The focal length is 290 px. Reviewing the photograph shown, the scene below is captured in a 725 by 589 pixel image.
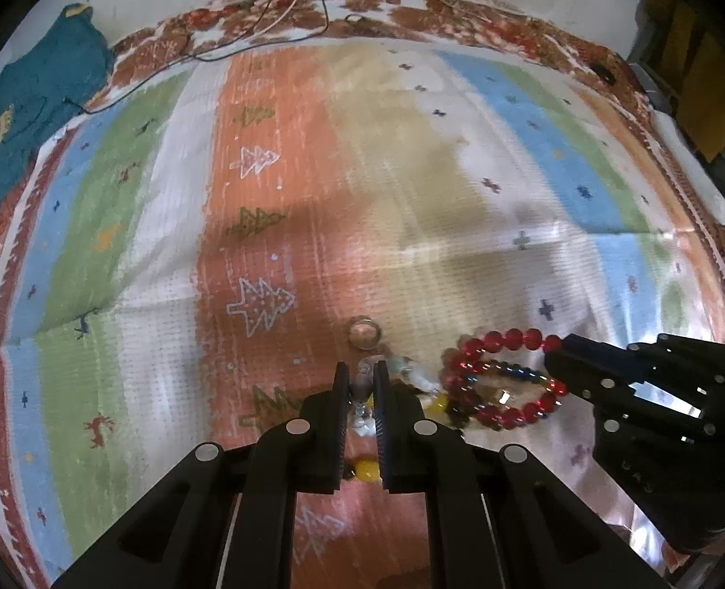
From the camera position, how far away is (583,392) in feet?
0.356

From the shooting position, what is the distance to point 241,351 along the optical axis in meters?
0.156

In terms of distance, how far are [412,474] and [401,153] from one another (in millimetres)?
233

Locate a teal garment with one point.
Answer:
(36, 101)

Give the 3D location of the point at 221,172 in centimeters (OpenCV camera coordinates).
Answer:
(-11.6, -10.1, 20.7)

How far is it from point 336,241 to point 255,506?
0.160 meters

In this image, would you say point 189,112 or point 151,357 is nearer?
point 151,357

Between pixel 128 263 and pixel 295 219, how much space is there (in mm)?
135

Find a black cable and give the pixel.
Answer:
[288,41]

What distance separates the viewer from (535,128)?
10.94 inches

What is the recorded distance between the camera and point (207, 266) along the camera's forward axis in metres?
0.170

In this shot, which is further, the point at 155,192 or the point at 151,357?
the point at 155,192

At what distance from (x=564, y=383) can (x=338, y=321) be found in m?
0.135

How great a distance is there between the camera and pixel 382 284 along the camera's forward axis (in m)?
0.181

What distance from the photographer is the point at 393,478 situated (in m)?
0.060

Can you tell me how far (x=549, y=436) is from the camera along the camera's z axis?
0.491ft

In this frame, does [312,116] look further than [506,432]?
Yes

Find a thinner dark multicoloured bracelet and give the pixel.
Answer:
(512,372)

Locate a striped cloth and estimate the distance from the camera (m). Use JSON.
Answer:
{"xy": [403, 185], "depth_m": 0.212}

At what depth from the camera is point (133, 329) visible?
0.148 meters

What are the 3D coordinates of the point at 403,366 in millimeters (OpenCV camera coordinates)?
(23, 40, 159)

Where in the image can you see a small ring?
[363,331]
